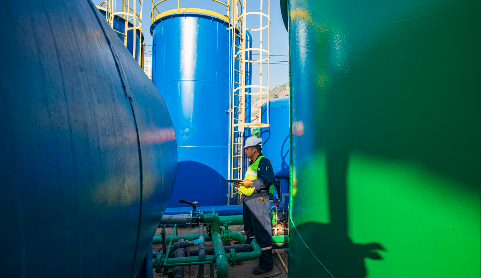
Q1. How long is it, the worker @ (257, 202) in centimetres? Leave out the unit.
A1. 176

